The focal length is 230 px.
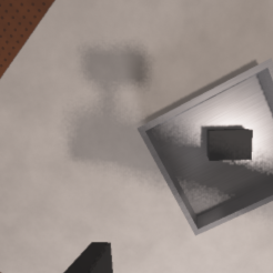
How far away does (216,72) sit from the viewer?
0.324 m

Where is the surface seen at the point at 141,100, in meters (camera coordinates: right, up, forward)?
(0.013, 0.047, 0.350)

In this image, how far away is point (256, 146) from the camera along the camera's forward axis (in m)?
0.312

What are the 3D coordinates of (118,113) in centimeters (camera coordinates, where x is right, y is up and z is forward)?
(-2.0, 2.9, 35.9)

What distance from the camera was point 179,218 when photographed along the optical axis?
349 mm

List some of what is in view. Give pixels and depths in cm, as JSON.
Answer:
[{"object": "block", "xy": [230, 144], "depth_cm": 28.3}, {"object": "tray", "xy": [232, 179], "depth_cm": 32.3}]

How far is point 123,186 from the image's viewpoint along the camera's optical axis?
0.366 meters

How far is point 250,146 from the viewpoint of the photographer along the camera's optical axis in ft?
0.910

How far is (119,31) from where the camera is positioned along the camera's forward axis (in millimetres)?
351

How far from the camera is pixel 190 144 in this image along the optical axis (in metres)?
0.335

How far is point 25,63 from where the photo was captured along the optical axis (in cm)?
38.3
